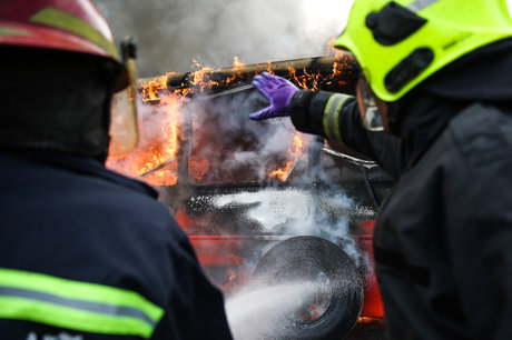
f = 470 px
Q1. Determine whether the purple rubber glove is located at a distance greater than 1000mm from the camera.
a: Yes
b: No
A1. a

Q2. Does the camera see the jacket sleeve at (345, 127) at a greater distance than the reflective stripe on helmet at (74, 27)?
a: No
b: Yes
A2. b

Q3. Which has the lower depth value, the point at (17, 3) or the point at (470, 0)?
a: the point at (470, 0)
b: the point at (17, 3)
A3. b

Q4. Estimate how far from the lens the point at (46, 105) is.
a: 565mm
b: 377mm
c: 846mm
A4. c

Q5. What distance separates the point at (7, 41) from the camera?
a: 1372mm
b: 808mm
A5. b

